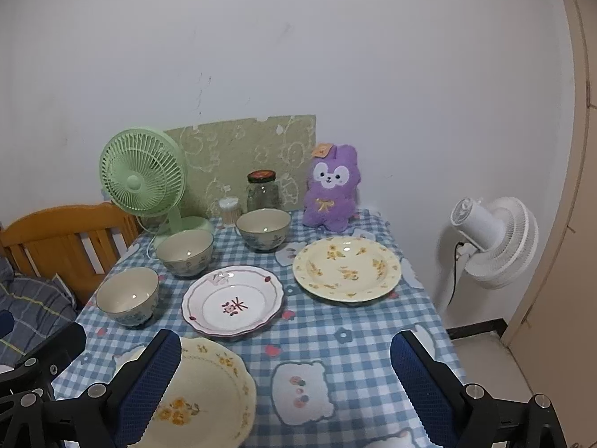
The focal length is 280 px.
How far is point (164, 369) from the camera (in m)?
0.09
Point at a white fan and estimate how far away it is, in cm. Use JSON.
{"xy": [501, 231], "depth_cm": 58.8}
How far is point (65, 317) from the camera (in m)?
0.77
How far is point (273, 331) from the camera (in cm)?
42.5
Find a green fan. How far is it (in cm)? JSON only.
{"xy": [143, 164], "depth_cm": 47.9}
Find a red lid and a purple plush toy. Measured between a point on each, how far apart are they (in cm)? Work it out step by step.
Red lid: at (256, 177), depth ≈ 65.2 cm
Purple plush toy: at (333, 179), depth ≈ 63.9 cm
Gap across the image ≈ 18.6 cm
Depth gap = 65.2 − 63.9 = 1.3 cm
Straight-line distance = √(gap across the image² + depth gap²) = √(18.6² + 1.3²) = 18.6 cm
